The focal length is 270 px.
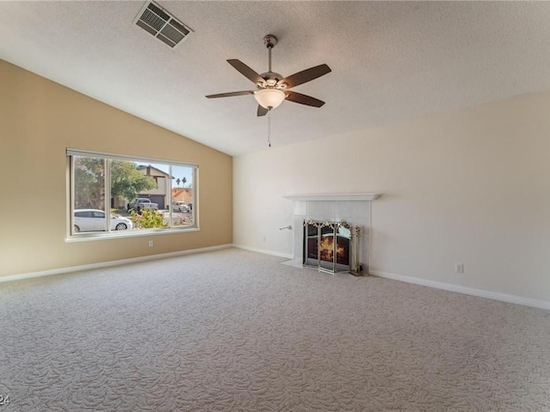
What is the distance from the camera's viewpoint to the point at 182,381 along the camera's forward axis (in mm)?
1856

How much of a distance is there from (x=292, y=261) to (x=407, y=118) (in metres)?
3.26

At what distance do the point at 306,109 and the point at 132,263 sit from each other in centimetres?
436

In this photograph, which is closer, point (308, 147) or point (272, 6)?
point (272, 6)

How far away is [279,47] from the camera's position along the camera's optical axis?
2837 mm

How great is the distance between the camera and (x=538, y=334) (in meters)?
2.62

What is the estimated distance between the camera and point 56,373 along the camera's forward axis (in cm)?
188

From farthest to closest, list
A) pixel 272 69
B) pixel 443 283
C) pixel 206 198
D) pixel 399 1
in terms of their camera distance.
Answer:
1. pixel 206 198
2. pixel 443 283
3. pixel 272 69
4. pixel 399 1

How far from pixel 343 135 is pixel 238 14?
2.96 metres

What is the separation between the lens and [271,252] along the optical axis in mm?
6239

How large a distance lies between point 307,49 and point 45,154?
14.7 feet

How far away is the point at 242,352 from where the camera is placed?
2222 mm

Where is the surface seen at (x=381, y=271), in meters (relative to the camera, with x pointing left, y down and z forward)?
(-1.75, 1.07, 4.49)

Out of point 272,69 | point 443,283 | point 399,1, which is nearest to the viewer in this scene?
point 399,1

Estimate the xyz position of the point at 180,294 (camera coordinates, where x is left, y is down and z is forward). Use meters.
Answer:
(1.27, 1.18, 3.56)

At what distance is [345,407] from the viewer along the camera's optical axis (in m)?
1.66

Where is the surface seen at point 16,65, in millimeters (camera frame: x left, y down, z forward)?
(3981, -2171, 4009)

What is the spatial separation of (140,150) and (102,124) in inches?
31.5

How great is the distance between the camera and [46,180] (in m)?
4.36

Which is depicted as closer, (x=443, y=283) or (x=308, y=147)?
(x=443, y=283)

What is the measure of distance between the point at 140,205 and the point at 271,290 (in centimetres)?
357

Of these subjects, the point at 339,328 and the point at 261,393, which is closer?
the point at 261,393

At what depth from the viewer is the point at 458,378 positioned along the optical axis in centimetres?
195
